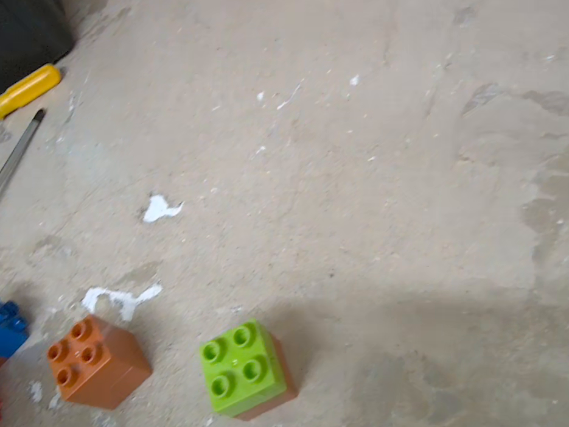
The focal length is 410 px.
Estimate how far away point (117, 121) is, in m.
0.352
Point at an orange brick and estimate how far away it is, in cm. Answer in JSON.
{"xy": [95, 360], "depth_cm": 21.1}
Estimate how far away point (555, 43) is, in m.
0.256
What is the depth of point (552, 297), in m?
0.199
